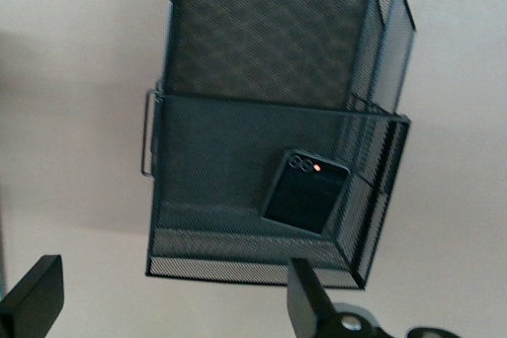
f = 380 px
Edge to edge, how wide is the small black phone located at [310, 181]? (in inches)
2.8 in
